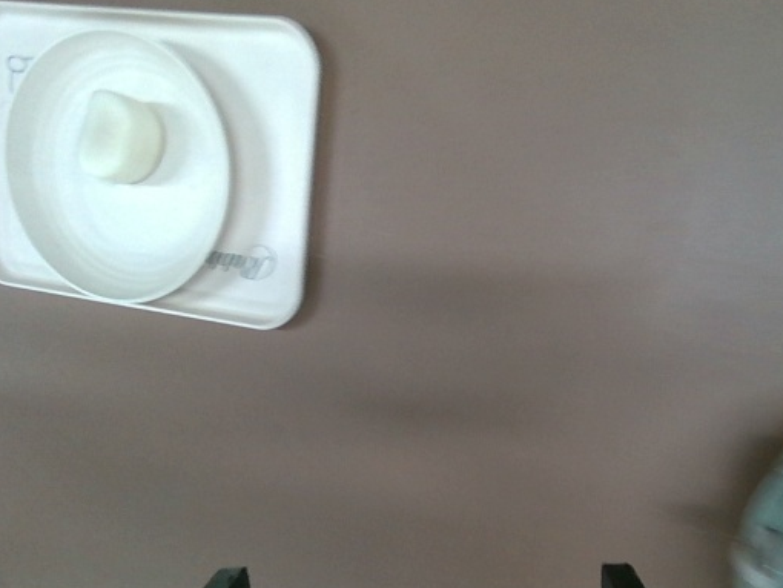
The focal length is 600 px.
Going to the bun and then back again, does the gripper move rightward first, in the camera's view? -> no
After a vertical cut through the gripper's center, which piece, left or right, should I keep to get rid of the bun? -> right
